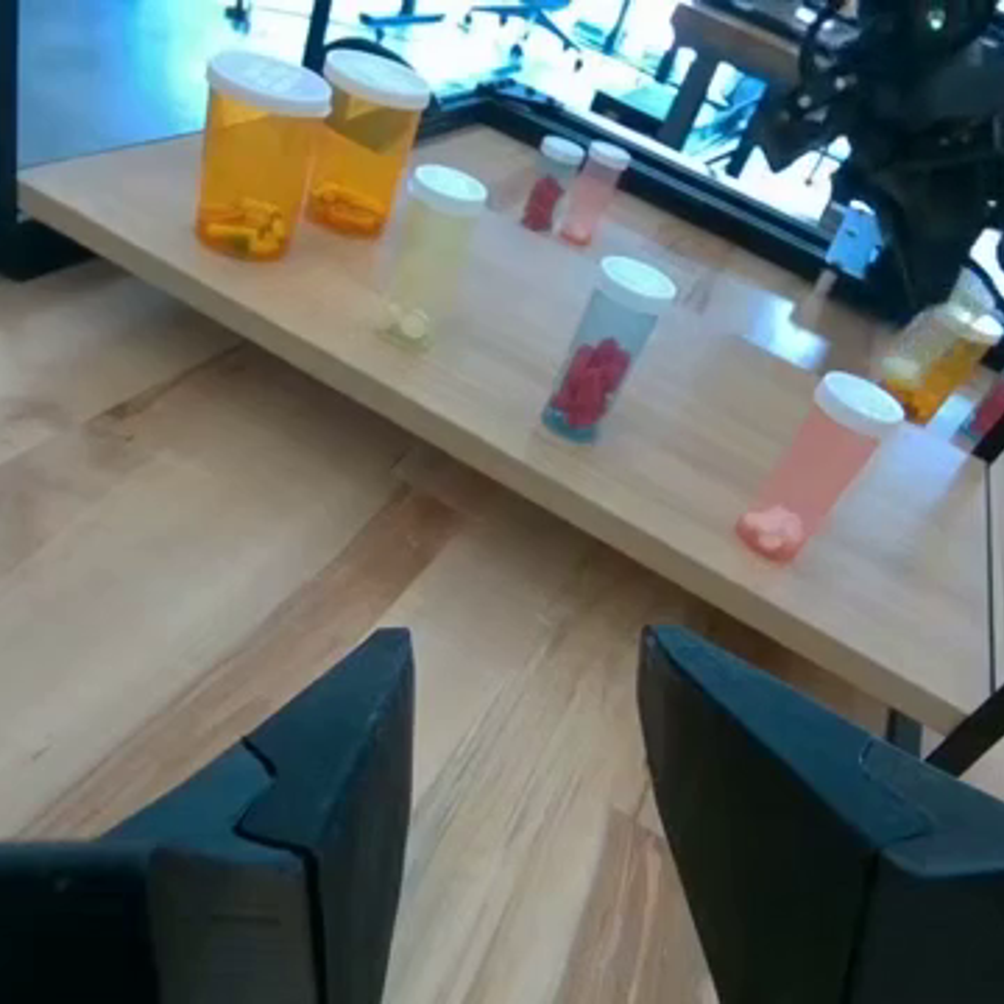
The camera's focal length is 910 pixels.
For my lab report, what is the width of the pink bottle near column 854, row 416, in millimetres? Just the number.
22

47 mm wide hole, the yellowish bottle near column 444, row 207 pass or not
Yep.

The yellowish bottle near column 444, row 207 length, in millimetres? Just the number.
63

What's the end-to-end length of the pink bottle near column 854, row 416, in millimetres? Just the number.
64

